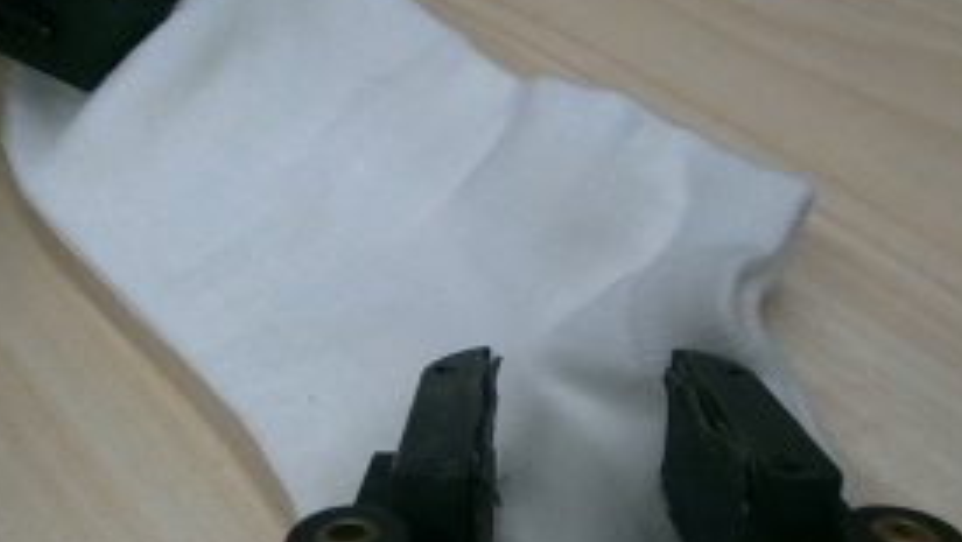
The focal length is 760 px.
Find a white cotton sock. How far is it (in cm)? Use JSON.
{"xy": [351, 204], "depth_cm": 13.5}
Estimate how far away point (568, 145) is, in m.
0.126
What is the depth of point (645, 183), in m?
0.116
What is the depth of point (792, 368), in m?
0.117
